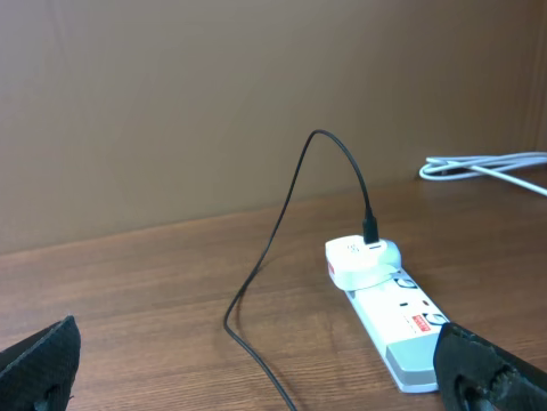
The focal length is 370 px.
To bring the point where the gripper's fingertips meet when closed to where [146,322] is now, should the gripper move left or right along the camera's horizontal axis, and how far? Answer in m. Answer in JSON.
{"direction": "left", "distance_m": 0.136}

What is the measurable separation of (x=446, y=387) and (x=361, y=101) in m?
0.55

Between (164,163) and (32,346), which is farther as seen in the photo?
(164,163)

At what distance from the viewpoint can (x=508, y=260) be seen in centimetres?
41.2

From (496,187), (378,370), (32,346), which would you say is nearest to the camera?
(32,346)

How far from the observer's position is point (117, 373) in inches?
13.39

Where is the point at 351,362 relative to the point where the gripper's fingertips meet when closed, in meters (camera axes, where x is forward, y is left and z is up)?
(0.223, -0.071, -0.099)

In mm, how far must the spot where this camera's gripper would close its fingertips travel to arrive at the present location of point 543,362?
303

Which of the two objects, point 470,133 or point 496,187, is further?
point 470,133

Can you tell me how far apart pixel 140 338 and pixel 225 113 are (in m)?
0.35

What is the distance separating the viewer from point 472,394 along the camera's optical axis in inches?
3.25

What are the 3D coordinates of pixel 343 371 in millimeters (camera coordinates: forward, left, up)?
(310, -58, -138)

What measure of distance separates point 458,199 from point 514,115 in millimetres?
200

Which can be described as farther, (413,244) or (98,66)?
(98,66)

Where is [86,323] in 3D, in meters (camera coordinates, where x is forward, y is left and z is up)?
(0.414, 0.216, -0.136)

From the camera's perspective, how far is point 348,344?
13.25 inches

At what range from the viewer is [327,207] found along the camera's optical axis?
59.5 cm

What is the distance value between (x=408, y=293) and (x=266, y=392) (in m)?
0.16

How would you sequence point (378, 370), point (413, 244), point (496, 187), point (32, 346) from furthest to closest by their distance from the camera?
1. point (496, 187)
2. point (413, 244)
3. point (378, 370)
4. point (32, 346)

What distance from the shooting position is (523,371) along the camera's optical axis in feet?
0.23

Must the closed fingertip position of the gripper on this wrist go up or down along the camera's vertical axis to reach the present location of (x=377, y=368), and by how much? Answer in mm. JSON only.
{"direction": "down", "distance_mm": 99}

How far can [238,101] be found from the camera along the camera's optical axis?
1.854 ft

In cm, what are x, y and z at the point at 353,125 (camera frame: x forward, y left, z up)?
(60.2, -12.9, 13.0)

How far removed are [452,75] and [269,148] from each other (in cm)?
31.0

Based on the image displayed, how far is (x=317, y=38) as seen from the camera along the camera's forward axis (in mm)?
543

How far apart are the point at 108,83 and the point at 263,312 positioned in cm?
39.9

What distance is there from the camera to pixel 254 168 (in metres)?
0.61
